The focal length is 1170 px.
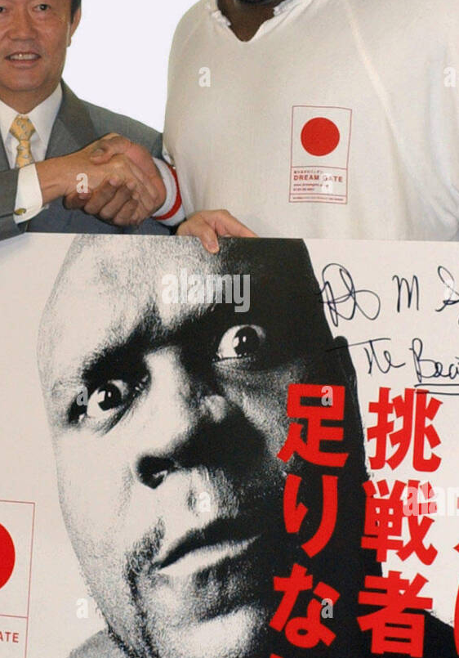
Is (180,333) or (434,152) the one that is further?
(434,152)

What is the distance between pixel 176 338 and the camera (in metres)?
1.34

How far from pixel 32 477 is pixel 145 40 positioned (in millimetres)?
3102

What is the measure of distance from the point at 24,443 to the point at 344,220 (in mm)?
559

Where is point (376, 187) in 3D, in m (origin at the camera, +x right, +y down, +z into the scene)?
(0.20, -0.20, 1.62)

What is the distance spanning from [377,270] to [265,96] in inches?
18.7

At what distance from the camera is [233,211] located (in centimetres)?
169

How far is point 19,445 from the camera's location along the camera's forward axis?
138cm

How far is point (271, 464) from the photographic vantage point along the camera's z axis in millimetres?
1294

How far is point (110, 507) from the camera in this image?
133 centimetres

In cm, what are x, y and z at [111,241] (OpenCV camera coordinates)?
(-14, -10, 139)

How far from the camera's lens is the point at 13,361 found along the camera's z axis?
4.58 ft

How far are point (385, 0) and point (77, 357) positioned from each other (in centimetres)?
68

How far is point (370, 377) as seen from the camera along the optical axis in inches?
50.4

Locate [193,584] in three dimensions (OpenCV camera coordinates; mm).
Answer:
(-40, 283, 1298)

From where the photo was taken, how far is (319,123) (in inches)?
64.2

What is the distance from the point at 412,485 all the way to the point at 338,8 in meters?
0.74

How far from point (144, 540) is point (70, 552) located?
9cm

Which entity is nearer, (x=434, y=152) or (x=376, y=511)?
(x=376, y=511)

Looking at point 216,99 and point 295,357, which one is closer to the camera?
point 295,357

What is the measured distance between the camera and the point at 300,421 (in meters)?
1.29
